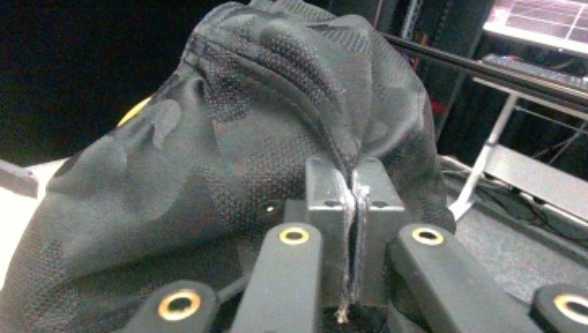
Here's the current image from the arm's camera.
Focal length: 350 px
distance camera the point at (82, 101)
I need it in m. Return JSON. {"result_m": 1.232}
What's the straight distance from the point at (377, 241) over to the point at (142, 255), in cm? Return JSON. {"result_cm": 7.1}
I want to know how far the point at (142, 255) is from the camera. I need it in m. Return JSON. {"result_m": 0.108}
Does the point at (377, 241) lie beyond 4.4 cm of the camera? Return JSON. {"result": true}
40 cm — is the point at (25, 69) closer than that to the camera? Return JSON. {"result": false}
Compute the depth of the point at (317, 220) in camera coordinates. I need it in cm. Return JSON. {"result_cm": 8.3}
